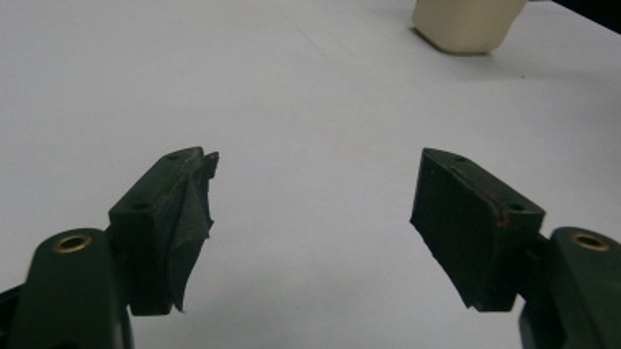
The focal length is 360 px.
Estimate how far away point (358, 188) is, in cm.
20.3
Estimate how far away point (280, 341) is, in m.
0.135
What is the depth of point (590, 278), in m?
0.062
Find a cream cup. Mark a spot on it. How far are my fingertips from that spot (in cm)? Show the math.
Where the fingertips would meet: at (310, 180), depth ≈ 10.8 cm
Cream cup: at (468, 23), depth ≈ 33.8 cm
Ahead = object depth - fingertip depth = 33.8 - 10.8 = 23.0 cm
Right of the fingertips ≈ 16.2 cm
Down from the fingertips ≈ -16.1 cm
Straight-line distance = √(ahead² + right² + down²) = √(23.0² + 16.2² + (-16.1)²) = 32.4 cm
